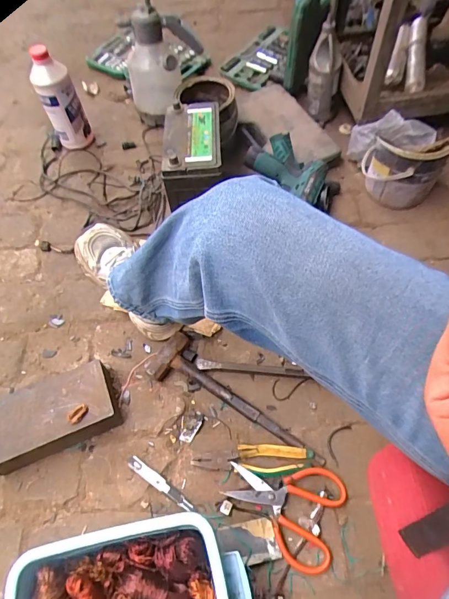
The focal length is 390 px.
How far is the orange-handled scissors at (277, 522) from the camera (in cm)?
62.5
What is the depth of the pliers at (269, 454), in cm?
65.4
